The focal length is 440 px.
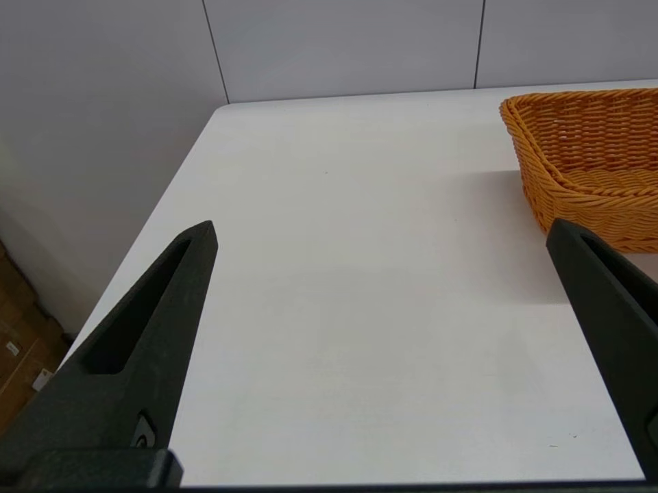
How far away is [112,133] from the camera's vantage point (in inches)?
31.79

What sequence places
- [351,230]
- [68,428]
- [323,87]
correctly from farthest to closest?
[323,87], [351,230], [68,428]

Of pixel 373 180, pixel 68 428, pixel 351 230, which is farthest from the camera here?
pixel 373 180

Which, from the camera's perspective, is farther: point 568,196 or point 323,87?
point 323,87

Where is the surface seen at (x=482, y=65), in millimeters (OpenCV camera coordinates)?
(237, -280, 670)

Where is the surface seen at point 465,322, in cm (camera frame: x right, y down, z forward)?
(10.9, 6.1, 34.7)

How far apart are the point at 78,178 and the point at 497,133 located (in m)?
0.775

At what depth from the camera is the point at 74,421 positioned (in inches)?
2.58

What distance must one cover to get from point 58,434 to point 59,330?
146.9cm

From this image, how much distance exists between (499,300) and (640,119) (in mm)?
273

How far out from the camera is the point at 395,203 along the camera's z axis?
1.568 ft

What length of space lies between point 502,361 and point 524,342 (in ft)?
0.086

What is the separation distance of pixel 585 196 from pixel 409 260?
155mm

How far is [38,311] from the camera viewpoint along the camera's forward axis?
1.234m

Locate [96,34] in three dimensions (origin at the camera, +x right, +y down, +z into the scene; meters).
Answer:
(-0.350, -0.321, 0.691)

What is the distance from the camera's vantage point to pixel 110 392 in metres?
0.070

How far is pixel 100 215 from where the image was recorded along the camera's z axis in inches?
37.35

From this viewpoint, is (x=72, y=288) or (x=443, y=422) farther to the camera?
(x=72, y=288)

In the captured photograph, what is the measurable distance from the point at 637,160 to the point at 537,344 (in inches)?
11.29

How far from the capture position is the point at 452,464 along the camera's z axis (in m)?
0.263

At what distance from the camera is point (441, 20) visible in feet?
2.072

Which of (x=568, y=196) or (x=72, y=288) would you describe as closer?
(x=568, y=196)

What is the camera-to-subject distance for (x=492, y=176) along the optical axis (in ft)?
1.642
